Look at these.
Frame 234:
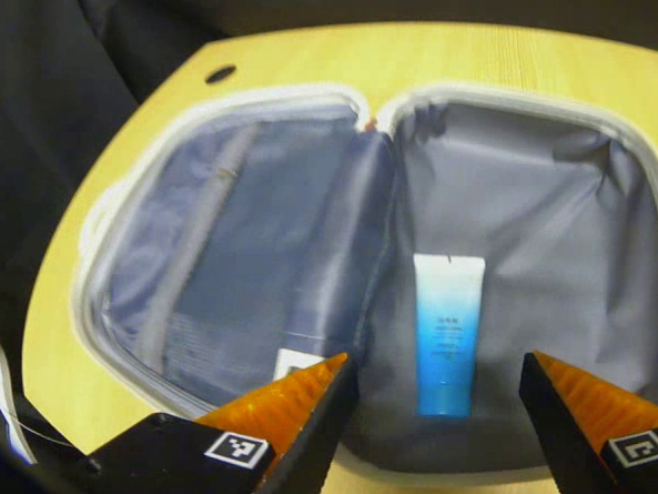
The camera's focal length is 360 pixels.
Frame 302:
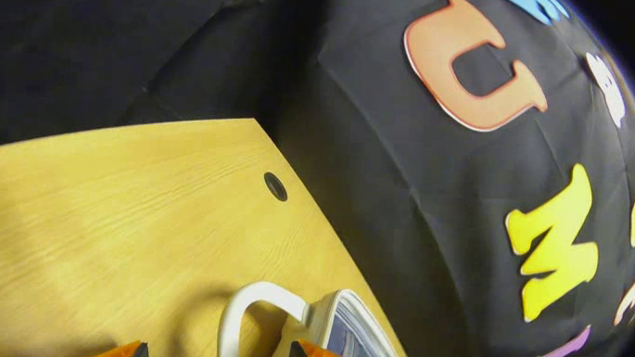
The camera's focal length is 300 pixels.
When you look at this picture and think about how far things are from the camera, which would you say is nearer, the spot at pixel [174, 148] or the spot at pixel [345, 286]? the spot at pixel [174, 148]
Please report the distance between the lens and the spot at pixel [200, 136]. approx. 321 mm
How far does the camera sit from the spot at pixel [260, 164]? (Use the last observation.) approx. 431 mm
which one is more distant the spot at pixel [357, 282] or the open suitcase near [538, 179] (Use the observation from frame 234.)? the open suitcase near [538, 179]
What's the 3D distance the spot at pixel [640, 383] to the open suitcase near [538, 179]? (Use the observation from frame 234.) approx. 192 mm
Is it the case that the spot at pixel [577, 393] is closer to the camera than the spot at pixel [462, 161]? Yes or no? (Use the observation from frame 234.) yes
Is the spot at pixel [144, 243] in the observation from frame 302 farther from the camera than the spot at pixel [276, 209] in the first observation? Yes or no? no
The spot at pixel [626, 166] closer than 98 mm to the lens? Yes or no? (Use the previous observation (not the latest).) no
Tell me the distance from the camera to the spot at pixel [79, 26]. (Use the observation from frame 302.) approx. 289 mm
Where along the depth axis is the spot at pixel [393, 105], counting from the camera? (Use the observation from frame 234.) approx. 238 mm
